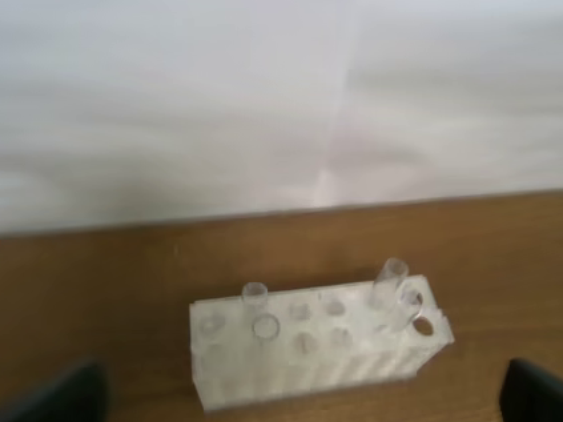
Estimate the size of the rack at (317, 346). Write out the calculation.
Actual size: about 18.2 cm
Opposite edges: (190, 354), (441, 311)
Apparent size = sqrt((441 - 190)^2 + (354 - 311)^2) = 255 px
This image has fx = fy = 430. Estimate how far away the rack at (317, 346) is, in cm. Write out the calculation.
Depth = focal length * actual size / apparent size = 430 * 18.2 / 255 = 30.7 cm
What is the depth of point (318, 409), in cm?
35.5
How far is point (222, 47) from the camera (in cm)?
30.6
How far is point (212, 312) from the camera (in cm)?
30.1
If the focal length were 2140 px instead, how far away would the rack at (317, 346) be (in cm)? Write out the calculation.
Depth = focal length * actual size / apparent size = 2140 * 18.2 / 255 = 152.7 cm
